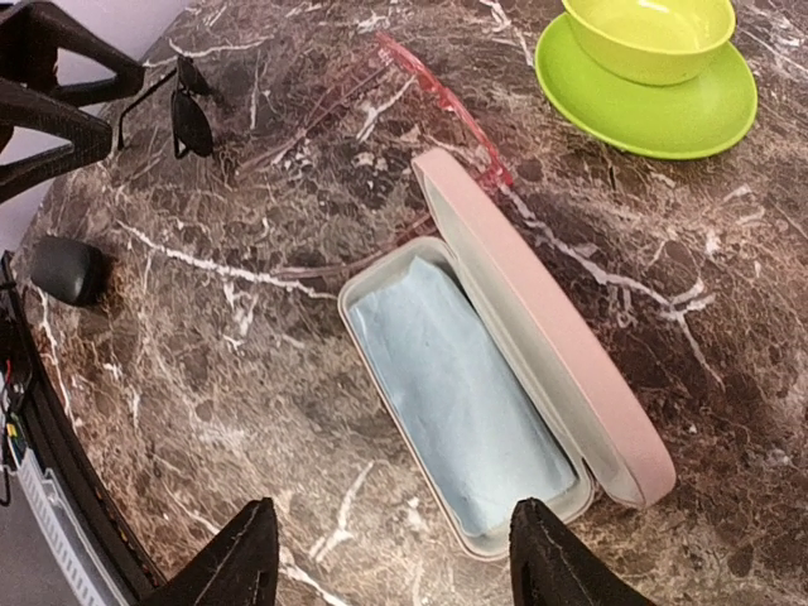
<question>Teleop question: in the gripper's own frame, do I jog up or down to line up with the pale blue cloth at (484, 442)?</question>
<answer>For pointing at the pale blue cloth at (484, 442), the required vertical shift in gripper coordinates is down.</answer>
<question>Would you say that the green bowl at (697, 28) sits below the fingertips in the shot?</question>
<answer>No.</answer>
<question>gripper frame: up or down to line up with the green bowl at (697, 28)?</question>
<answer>In gripper coordinates, the vertical direction toward the green bowl at (697, 28) is up.</answer>
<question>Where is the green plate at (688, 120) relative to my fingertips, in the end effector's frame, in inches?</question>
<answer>The TCP reaches the green plate at (688, 120) after a tool-frame translation of 7.0 inches right, 3.9 inches up and 6.7 inches forward.</answer>
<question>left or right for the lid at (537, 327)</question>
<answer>The lid at (537, 327) is positioned to the gripper's right.</answer>
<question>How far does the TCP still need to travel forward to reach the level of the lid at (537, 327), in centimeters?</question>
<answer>The along-axis distance from the fingertips to the lid at (537, 327) works out to 5.5 centimeters.</answer>
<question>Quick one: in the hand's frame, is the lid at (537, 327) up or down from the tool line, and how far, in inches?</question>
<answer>The up/down offset of the lid at (537, 327) from the tool axis, in gripper coordinates, is 0.9 inches up.</answer>
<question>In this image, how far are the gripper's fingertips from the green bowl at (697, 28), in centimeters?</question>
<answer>The green bowl at (697, 28) lies roughly 32.6 centimeters from the fingertips.</answer>
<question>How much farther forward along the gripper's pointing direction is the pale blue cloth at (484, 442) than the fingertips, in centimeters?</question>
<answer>In the pointing direction, the distance still to close between the jaws and the pale blue cloth at (484, 442) is 8.9 centimeters.</answer>
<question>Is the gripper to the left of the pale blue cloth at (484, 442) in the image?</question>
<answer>Yes.</answer>
